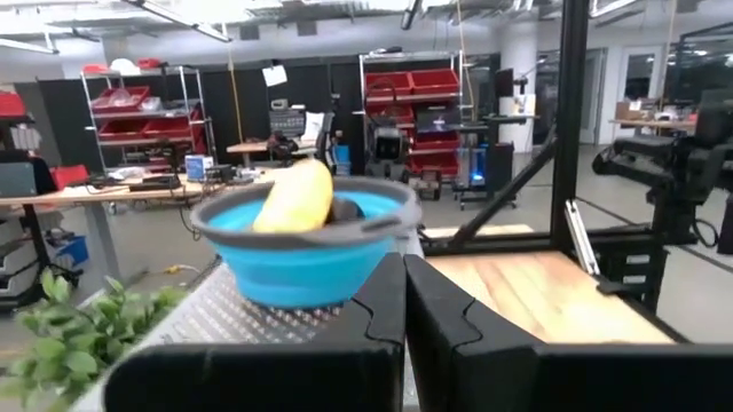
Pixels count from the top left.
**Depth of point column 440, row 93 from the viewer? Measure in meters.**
4.657 m.

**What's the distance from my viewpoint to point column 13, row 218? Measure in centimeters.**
239.2 cm.

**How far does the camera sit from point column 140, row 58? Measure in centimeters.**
491.2 cm.

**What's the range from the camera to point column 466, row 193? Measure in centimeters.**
460.7 cm.

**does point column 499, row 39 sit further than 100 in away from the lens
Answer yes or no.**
Yes.

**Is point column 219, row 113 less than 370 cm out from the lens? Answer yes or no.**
No.

